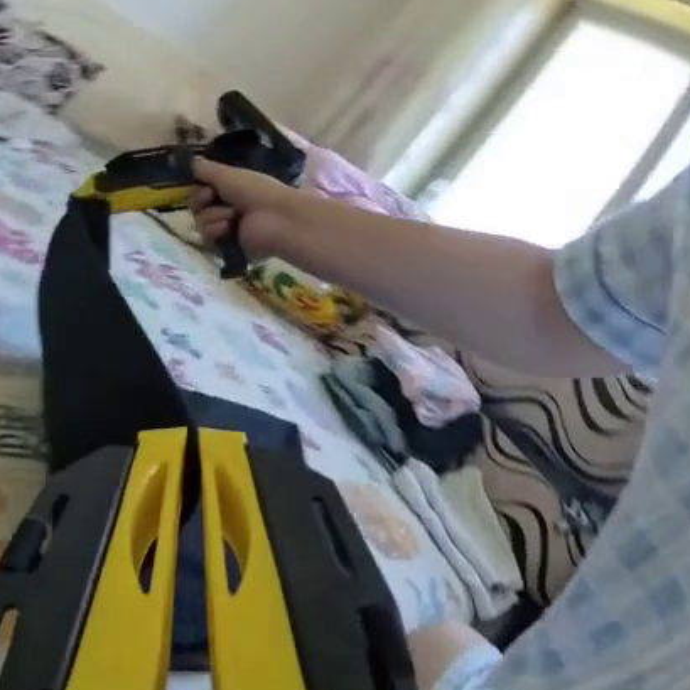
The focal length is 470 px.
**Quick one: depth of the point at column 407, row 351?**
Roughly 1.23 metres.

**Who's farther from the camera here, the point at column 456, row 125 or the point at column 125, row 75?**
The point at column 456, row 125.

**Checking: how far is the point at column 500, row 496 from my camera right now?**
Roughly 1.20 metres.

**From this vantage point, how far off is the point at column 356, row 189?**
Roughly 1.70 metres.

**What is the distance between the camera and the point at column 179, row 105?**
Roughly 2.12 metres.

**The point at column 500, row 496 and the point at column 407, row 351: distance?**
Roughly 0.45 metres.

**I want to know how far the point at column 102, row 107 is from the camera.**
Roughly 1.86 metres.

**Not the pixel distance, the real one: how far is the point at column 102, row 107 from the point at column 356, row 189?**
Roughly 1.25 metres.

